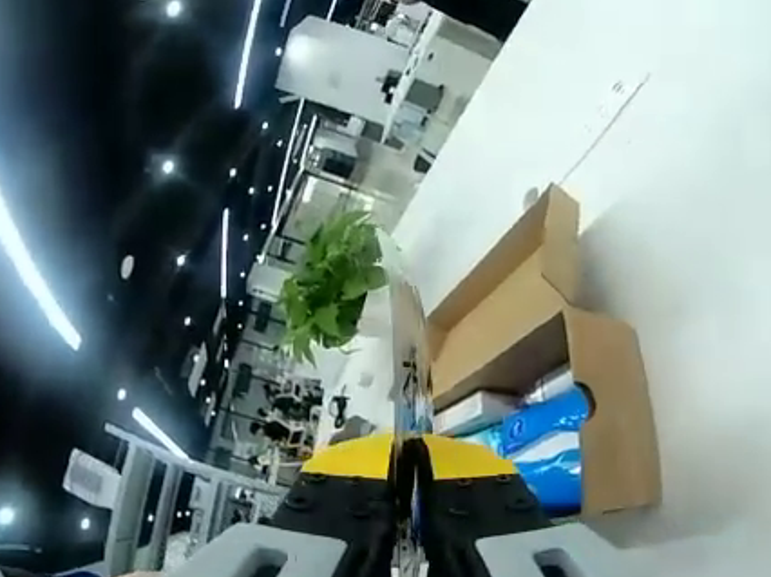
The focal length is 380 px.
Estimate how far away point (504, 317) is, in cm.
38.4
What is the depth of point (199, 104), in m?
3.046
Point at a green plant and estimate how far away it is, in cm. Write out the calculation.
Pixel: (324, 293)
Endpoints: (299, 267), (363, 304)
Apparent size = √((363 - 299)² + (304 - 267)²) = 74 px
Real size ≈ 16.3 cm
Distance = focal length × real size / apparent size = 380 × 16.3 / 74 = 83.7 cm
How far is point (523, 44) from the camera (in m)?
0.729
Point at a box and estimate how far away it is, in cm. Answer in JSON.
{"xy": [525, 306], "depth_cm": 34.8}
